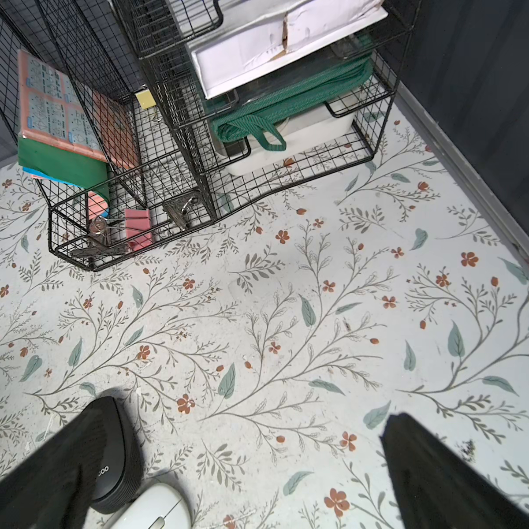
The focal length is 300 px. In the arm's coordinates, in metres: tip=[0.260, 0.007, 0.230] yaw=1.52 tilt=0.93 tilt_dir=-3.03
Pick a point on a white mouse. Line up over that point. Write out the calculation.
White mouse: pixel (158, 509)
Going straight down, the gripper lands at: (296, 418)
Error right in the picture ≈ -0.128 m
Error up in the picture ≈ -0.072 m
Picture right, in the arm's axes = (cos(yaw), sin(yaw)) = (cos(1.52), sin(1.52)) = (0.051, 0.999)
Picture up, in the arm's axes = (-sin(yaw), cos(yaw)) = (-0.999, 0.051)
Move = error right * picture right + error up * picture up = -0.128 * (0.051, 0.999) + (-0.072) * (-0.999, 0.051) = (0.065, -0.132) m
Target = tip + move = (0.260, 0.007) + (0.065, -0.132) = (0.325, -0.125) m
Distance to move = sqrt(0.065^2 + (-0.132)^2) = 0.147 m
Lined up to begin with (within 0.02 m)? 0.147 >= 0.02, so no
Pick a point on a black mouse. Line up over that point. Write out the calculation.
Black mouse: pixel (120, 474)
Going straight down, the gripper lands at: (296, 418)
Error right in the picture ≈ -0.167 m
Error up in the picture ≈ -0.048 m
Picture right, in the arm's axes = (cos(yaw), sin(yaw)) = (cos(1.52), sin(1.52)) = (0.051, 0.999)
Picture up, in the arm's axes = (-sin(yaw), cos(yaw)) = (-0.999, 0.051)
Move = error right * picture right + error up * picture up = -0.167 * (0.051, 0.999) + (-0.048) * (-0.999, 0.051) = (0.039, -0.169) m
Target = tip + move = (0.260, 0.007) + (0.039, -0.169) = (0.299, -0.162) m
Distance to move = sqrt(0.039^2 + (-0.169)^2) = 0.173 m
Lined up to begin with (within 0.02 m)? 0.173 >= 0.02, so no
